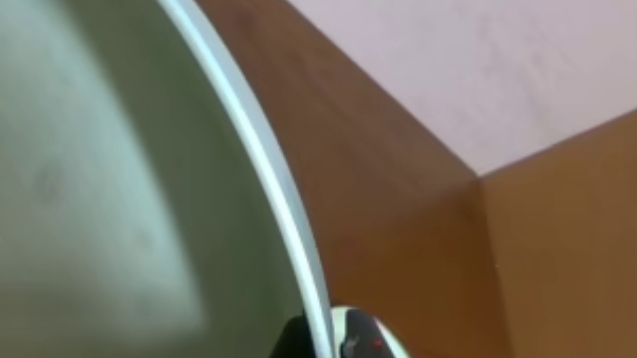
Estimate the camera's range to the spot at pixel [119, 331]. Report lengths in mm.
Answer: 122 millimeters
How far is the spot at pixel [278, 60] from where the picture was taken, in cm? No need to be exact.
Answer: 65 centimeters
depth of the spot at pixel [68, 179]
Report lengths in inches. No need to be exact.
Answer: 5 inches
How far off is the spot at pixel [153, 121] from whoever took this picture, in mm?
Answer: 112 millimeters
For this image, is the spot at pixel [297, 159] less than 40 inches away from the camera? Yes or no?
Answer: yes
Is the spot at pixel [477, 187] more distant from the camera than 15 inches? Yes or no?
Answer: yes
